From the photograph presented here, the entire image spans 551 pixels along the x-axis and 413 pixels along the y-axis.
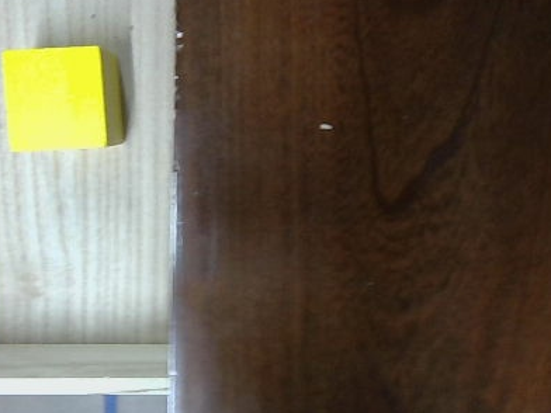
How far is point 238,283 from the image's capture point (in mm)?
300

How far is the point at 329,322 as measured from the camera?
306 millimetres

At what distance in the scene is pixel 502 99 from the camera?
0.299m

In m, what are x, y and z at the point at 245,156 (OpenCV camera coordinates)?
(-0.014, -0.022, 0.292)

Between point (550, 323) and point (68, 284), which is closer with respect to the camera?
point (550, 323)

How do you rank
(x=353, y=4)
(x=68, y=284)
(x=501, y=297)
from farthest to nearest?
(x=68, y=284) > (x=501, y=297) > (x=353, y=4)

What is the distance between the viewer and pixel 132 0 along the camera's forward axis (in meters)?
0.364

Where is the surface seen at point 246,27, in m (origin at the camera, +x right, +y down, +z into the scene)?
(-0.013, -0.078, 0.285)

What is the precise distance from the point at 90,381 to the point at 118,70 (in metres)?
0.171

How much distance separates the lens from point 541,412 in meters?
0.323

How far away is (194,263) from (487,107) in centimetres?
14.9

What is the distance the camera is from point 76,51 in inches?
12.51

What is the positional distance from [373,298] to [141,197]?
15.2cm

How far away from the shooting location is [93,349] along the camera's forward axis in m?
0.378

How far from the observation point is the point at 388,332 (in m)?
0.310

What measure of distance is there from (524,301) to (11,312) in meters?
0.285

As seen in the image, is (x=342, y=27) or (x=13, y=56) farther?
(x=13, y=56)

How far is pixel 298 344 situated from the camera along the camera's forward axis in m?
0.306

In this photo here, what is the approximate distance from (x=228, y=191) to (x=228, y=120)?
3.2cm

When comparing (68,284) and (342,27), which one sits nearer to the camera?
(342,27)

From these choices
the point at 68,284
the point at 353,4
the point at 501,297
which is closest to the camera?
the point at 353,4

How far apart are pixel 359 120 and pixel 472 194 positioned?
2.48 inches

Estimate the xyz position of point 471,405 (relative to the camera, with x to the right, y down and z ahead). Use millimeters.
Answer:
(94, 96, 319)
